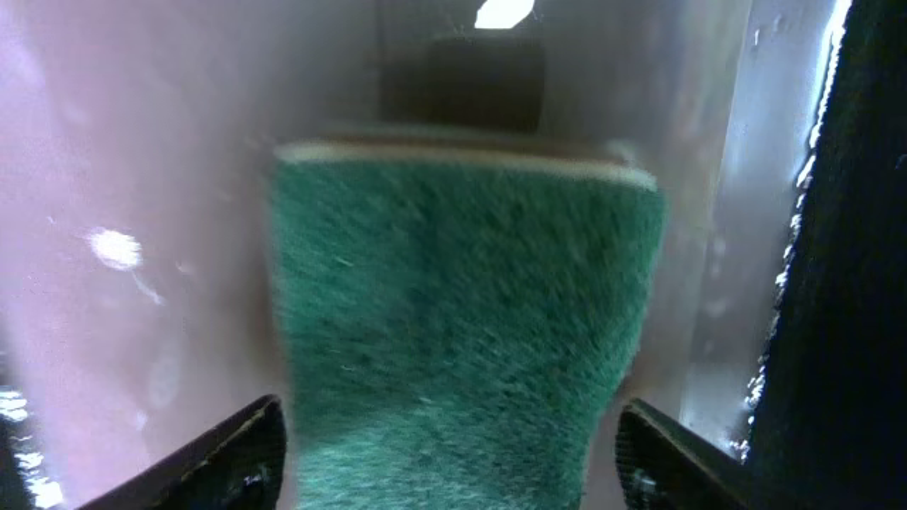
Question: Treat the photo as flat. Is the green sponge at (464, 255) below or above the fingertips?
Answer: In the photo, the green sponge at (464, 255) is above the fingertips.

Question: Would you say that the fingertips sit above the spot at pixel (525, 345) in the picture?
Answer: No.

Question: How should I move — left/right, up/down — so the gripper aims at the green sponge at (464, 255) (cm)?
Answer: It needs 0.2 centimeters right and 4.1 centimeters up.

